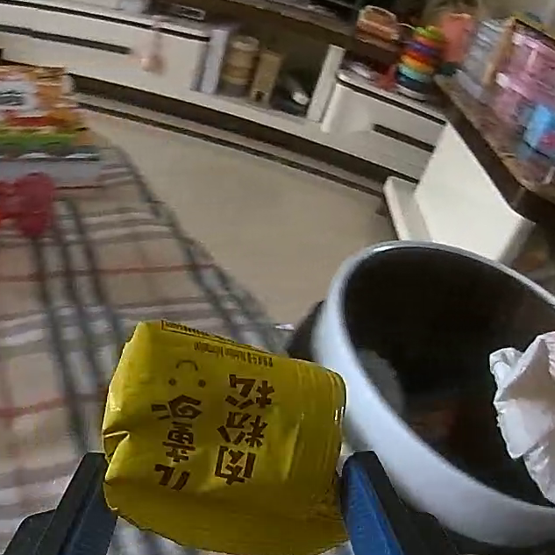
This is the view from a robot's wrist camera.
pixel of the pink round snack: Pink round snack not visible.
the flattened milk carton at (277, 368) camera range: No flattened milk carton visible.
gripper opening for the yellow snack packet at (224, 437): 0.05 m.
